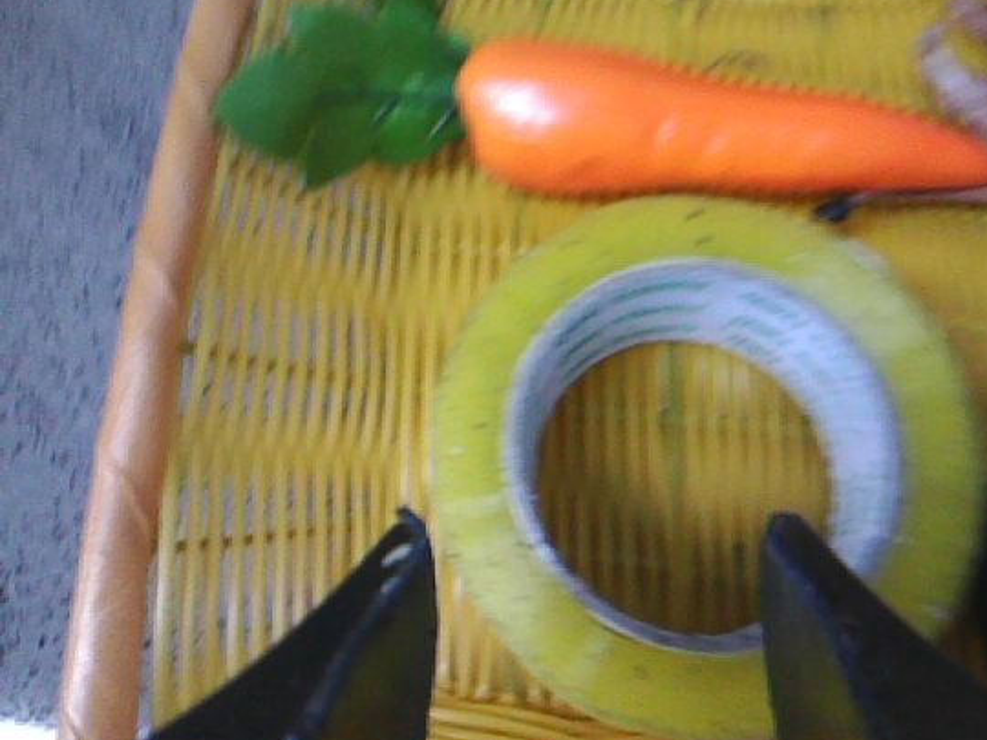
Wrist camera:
Q1. If the green leaf at pixel 265,101 were reflected across the gripper in the camera view, which side of the gripper would it end up on, left or right?
A1. right

Q2. If the picture were gradually cropped from its left side, which of the yellow tape roll at pixel 741,276 or the green leaf at pixel 265,101 would survive longer?
A2. the yellow tape roll

Q3. Scanning this photo from top to bottom, which of the yellow tape roll at pixel 741,276 or the green leaf at pixel 265,101 do you reach last?
A3. the yellow tape roll

